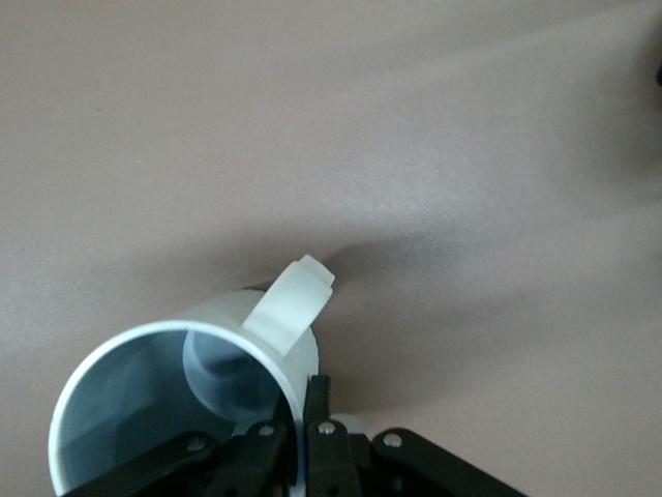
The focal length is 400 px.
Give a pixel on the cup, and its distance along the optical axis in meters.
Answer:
(171, 398), 0.190 meters

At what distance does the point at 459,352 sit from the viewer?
0.211m

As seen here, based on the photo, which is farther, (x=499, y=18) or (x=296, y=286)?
(x=499, y=18)

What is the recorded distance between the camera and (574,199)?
0.205 m

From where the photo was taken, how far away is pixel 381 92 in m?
0.208

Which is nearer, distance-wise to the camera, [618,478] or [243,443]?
[243,443]

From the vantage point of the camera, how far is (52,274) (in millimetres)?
221

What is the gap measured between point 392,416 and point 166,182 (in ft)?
0.576

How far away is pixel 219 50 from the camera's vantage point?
0.695 feet

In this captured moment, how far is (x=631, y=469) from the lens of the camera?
0.208m

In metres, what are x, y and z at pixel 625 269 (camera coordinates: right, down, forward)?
(0.150, 0.010, 0.204)

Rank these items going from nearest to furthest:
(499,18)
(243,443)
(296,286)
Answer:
(243,443) → (296,286) → (499,18)

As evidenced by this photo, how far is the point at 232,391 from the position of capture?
0.209 metres

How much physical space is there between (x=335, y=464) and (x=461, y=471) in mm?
31

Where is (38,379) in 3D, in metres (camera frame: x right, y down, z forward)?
(-0.167, 0.073, 0.224)

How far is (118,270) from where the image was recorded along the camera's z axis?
0.219 meters

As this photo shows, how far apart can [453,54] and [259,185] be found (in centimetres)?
12.2

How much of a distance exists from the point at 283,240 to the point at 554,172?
0.145 meters
